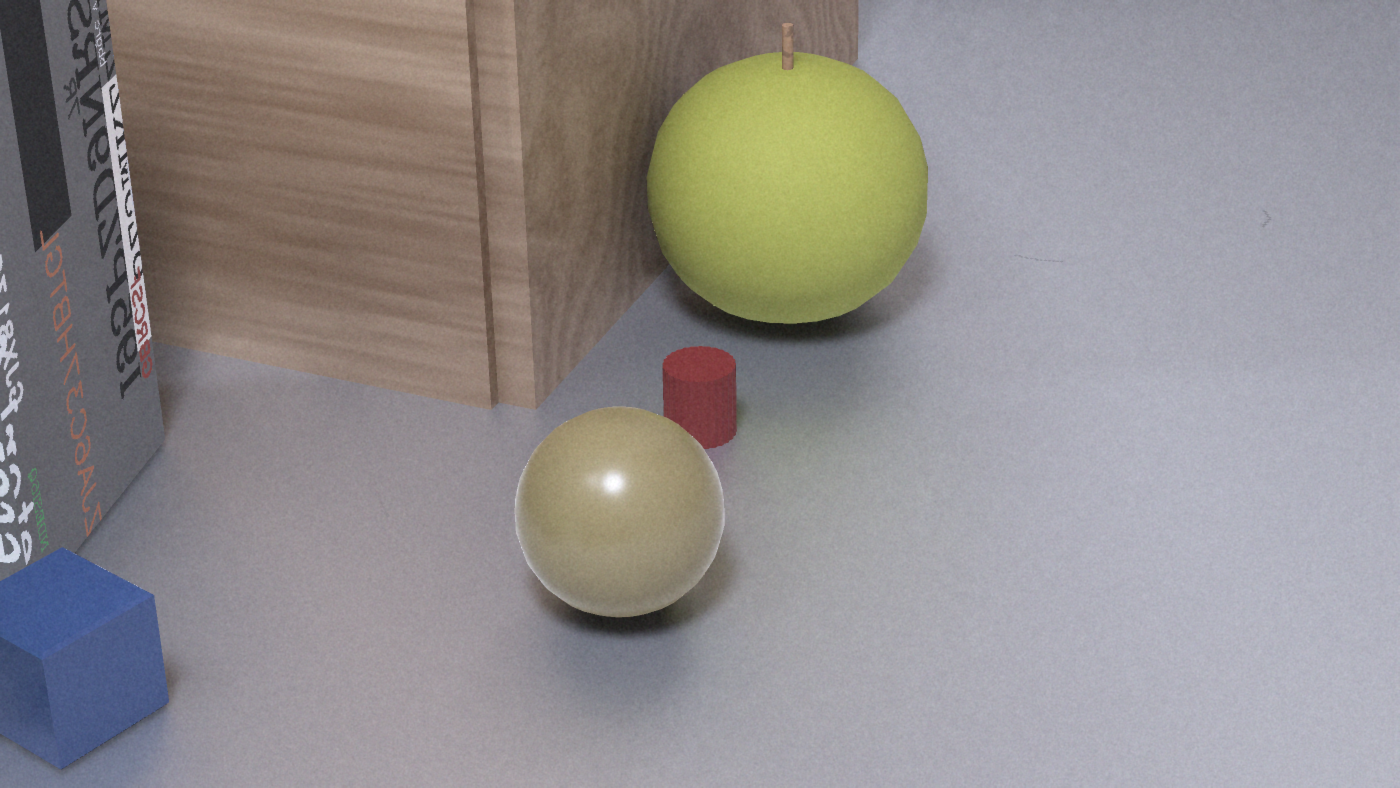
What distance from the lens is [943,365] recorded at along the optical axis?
0.602 meters

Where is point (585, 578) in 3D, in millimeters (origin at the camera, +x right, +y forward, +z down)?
(-21, 500, 34)

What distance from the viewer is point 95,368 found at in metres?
0.541

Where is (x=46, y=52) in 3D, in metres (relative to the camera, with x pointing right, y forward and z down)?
(-0.122, 0.507, -0.064)

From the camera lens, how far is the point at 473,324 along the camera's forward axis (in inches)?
22.81

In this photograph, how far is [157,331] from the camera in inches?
24.25

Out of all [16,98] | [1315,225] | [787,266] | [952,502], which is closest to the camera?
[16,98]

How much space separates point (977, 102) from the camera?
0.725m

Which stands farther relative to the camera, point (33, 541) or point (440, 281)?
point (440, 281)

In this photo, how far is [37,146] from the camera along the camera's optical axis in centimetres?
50.7

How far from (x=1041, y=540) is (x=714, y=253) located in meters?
0.102

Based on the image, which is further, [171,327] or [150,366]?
[171,327]

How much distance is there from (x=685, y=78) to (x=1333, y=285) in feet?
0.519

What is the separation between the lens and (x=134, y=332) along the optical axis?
21.96 inches

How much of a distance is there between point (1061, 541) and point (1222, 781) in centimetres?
7.9

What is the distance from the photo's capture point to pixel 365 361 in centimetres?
59.6

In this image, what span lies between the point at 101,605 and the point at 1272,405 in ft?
0.833
